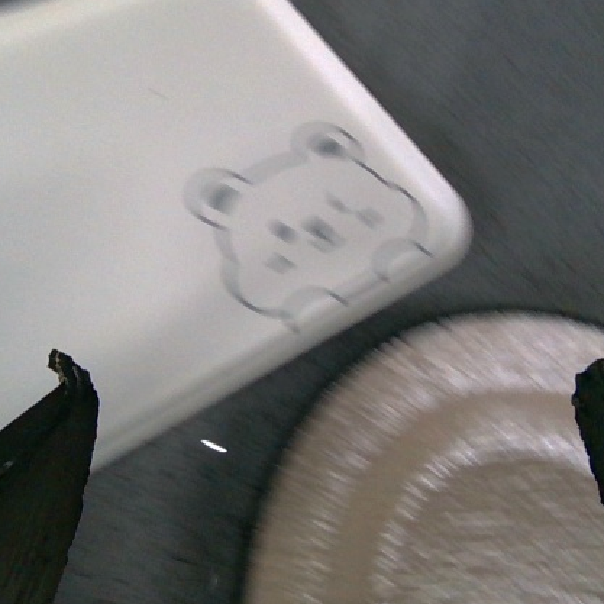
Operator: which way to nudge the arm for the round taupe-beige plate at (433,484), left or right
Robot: Should be right.
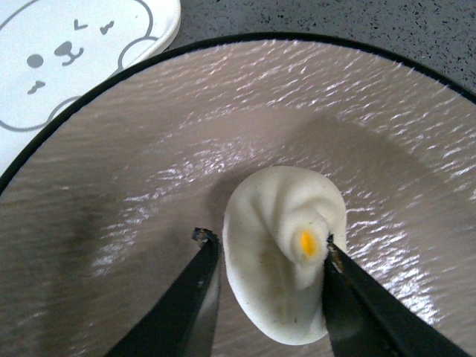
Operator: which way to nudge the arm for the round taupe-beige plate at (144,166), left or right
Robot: Should be left.
